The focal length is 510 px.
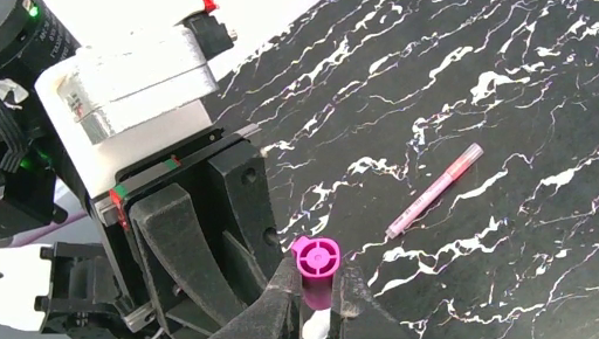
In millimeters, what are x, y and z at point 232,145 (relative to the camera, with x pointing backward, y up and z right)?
(-224, 10, -28)

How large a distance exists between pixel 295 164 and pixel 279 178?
0.079ft

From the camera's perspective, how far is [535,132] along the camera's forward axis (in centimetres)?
45.2

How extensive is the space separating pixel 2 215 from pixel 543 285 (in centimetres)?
37.8

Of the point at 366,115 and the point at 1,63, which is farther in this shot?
the point at 366,115

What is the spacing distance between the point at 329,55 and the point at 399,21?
0.09 m

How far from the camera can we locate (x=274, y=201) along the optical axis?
56.5 centimetres

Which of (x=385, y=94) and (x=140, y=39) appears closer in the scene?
(x=140, y=39)

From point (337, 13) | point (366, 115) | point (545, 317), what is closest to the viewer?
point (545, 317)

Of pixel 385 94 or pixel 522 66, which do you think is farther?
pixel 385 94

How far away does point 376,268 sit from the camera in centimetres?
47.1

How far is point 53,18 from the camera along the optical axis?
9.08 inches

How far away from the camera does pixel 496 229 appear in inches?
16.94

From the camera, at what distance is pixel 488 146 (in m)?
0.47

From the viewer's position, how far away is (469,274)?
0.42 metres

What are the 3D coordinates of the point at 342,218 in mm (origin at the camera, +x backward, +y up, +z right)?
(-513, -50, 44)

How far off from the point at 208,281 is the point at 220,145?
0.191 ft

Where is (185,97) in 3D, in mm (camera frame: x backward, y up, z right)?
(-173, 23, -37)

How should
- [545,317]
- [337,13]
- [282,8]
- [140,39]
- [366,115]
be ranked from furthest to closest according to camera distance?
[282,8]
[337,13]
[366,115]
[545,317]
[140,39]

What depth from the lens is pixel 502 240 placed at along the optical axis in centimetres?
42.4

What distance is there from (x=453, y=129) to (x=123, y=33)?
0.39m

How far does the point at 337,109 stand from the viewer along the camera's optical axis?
579 millimetres

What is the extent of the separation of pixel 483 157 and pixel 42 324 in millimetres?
416
